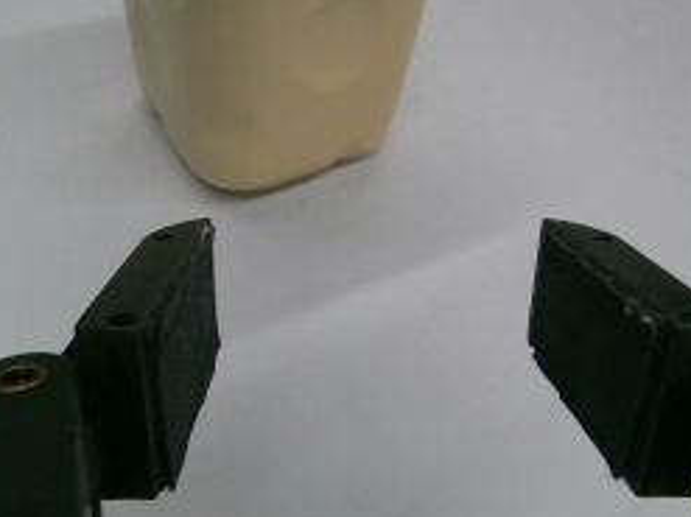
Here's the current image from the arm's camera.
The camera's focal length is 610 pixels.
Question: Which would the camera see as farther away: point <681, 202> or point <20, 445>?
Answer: point <681, 202>

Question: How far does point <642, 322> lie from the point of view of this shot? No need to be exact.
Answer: approximately 8 cm

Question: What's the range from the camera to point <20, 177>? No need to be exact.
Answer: approximately 21 cm

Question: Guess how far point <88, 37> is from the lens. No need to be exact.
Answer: approximately 26 cm

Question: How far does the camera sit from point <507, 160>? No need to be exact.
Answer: approximately 25 cm

